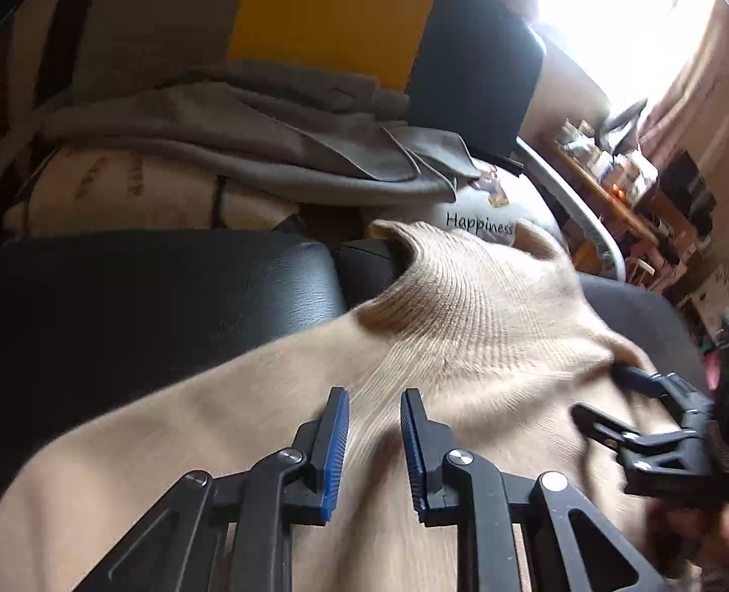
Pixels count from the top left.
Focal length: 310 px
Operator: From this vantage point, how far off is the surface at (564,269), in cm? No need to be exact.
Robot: ~25 cm
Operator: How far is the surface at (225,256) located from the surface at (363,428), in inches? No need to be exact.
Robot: ~5 in
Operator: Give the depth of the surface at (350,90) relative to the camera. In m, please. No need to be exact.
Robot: ~0.46 m
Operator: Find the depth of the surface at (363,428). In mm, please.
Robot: ~125 mm
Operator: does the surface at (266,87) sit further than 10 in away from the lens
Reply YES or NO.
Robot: YES
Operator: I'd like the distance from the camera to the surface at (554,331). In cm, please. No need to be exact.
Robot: ~20 cm
